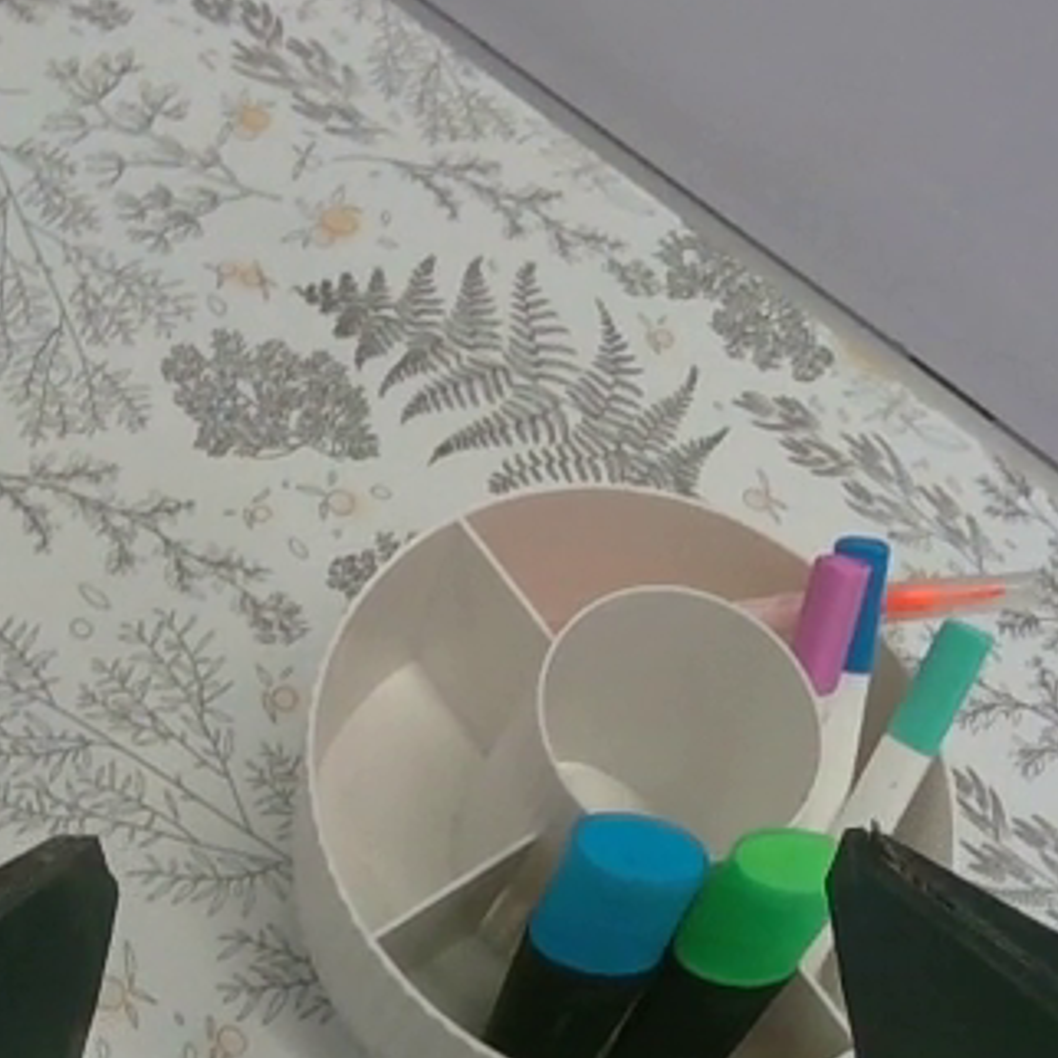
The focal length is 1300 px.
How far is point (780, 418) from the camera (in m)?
0.466
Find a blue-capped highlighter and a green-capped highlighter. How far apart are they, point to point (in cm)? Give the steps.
Blue-capped highlighter: at (629, 878), depth ≈ 23.6 cm
Green-capped highlighter: at (754, 921), depth ≈ 24.3 cm
Difference across the image ≈ 2.6 cm
Depth difference = 24.3 − 23.6 = 0.7 cm
Distance = √(difference across the image² + depth difference²) = √(2.6² + 0.7²) = 2.7 cm
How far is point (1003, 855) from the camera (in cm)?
40.4
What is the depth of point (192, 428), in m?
0.414
